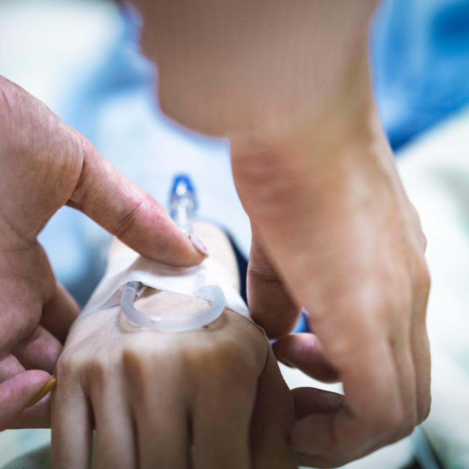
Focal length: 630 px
<question>Tell me if the white medical tape located at (166, 281) is wider than 5.1 cm. (yes/no)</question>
<answer>No.</answer>
<question>The white medical tape located at (166, 281) — depth?</question>
<answer>Maybe 25.5 cm.</answer>
